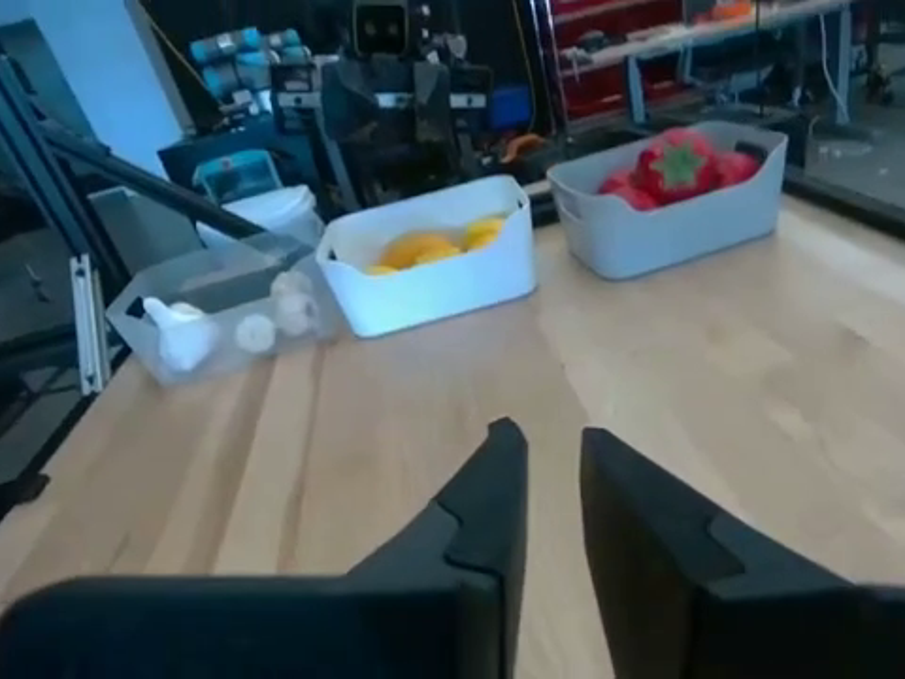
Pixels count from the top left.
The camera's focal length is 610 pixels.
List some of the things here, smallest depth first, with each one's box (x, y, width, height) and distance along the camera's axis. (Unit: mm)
gray plastic bin: [547, 121, 241, 158], 524 mm
red strawberry: [635, 138, 85, 68], 525 mm
red strawberry: [611, 185, 49, 26], 525 mm
red strawberry: [660, 128, 58, 29], 528 mm
white garlic bulb: [143, 298, 76, 74], 539 mm
red strawberry: [716, 151, 46, 36], 541 mm
white plastic bin: [317, 175, 220, 163], 545 mm
white garlic bulb: [236, 313, 41, 42], 559 mm
white plastic bin: [107, 234, 230, 151], 636 mm

